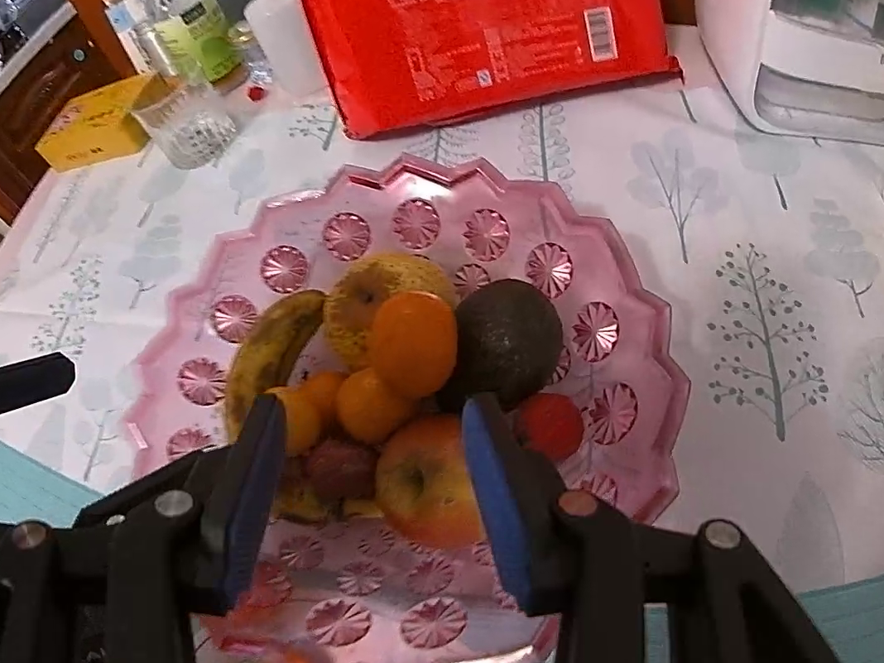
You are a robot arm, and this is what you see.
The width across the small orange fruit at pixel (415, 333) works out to 3.8 centimeters.
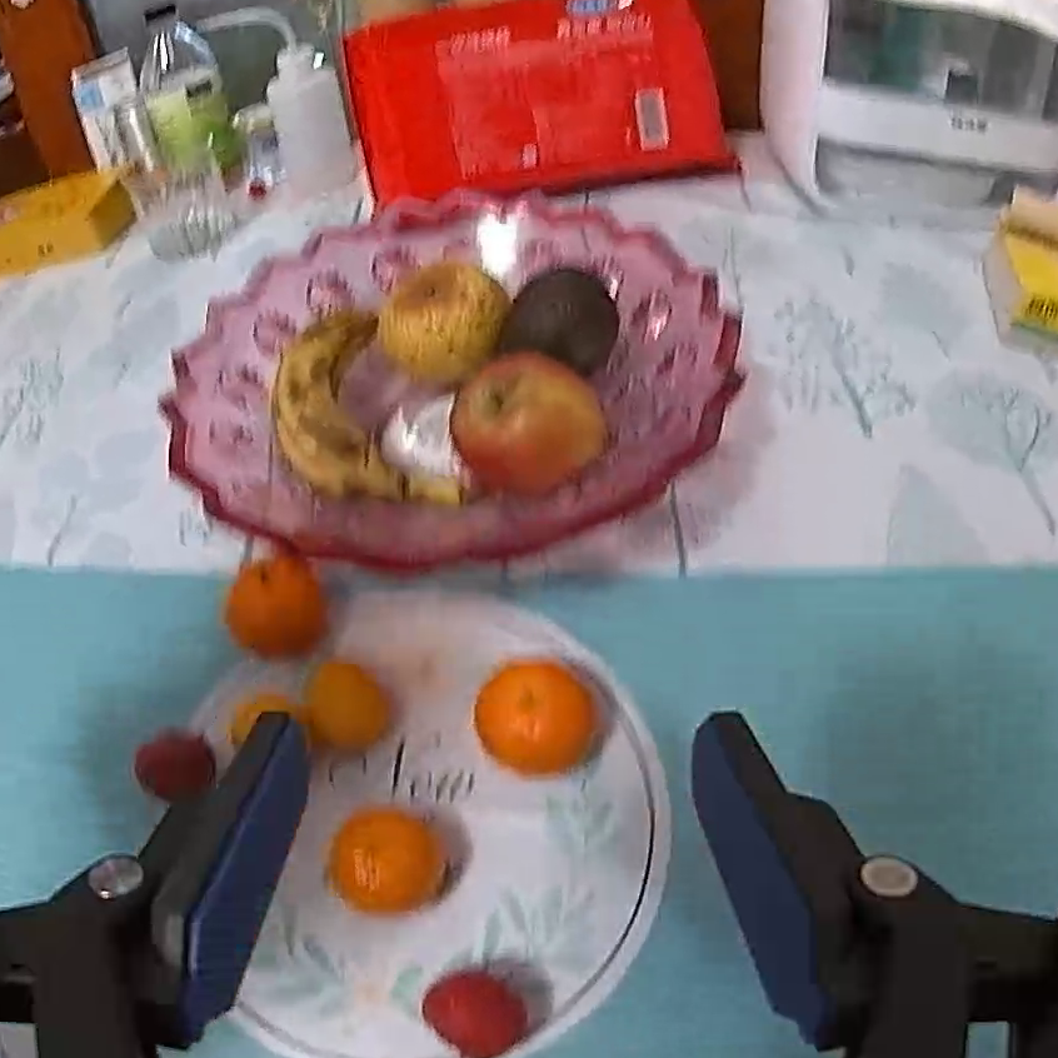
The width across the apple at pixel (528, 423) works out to 6.4 centimeters.
